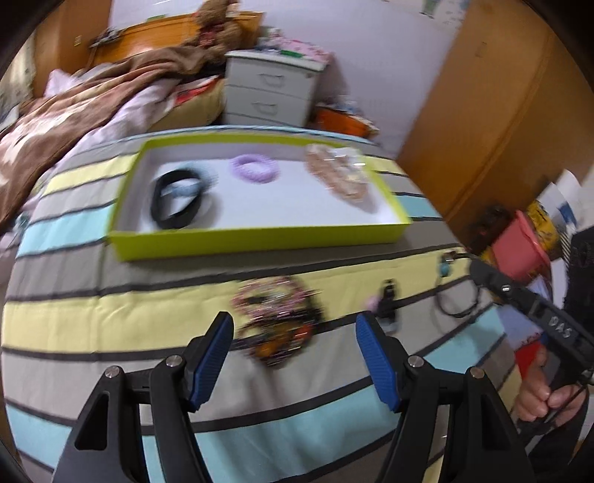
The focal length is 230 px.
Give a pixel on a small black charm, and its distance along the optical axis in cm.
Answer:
[388,297], 16.2 cm

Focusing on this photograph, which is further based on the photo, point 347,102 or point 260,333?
point 347,102

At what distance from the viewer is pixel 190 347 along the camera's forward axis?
0.269 ft

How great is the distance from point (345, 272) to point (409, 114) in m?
1.415

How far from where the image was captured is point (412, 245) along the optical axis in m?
0.245

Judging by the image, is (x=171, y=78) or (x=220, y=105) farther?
(x=220, y=105)

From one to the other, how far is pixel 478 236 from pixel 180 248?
0.939m

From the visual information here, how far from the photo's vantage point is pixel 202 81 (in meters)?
0.717

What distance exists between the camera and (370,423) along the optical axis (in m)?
0.124

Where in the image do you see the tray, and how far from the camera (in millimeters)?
(260, 238), 171 millimeters

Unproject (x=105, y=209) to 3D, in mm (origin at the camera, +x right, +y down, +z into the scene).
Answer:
(-191, -47, 171)

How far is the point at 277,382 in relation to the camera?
132 mm

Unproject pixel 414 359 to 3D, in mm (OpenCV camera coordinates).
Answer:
(47, 40, 73)

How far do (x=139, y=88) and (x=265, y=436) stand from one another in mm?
857

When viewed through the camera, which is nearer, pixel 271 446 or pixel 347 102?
pixel 271 446

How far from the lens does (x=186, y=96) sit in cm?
65.0

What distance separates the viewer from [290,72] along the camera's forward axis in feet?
2.281

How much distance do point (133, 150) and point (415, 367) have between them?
0.363 m

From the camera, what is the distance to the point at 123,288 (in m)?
0.137

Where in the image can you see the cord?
(455, 310)
